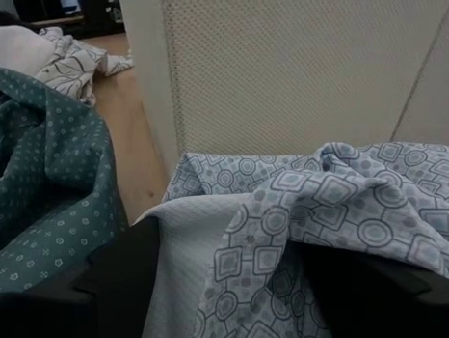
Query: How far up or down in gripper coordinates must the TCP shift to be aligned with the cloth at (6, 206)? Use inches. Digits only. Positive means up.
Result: -1.0
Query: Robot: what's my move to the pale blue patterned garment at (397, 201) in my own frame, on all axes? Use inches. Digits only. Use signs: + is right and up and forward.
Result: [1.3, 1.0, -1.3]
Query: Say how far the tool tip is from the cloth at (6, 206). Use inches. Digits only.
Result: 5.8
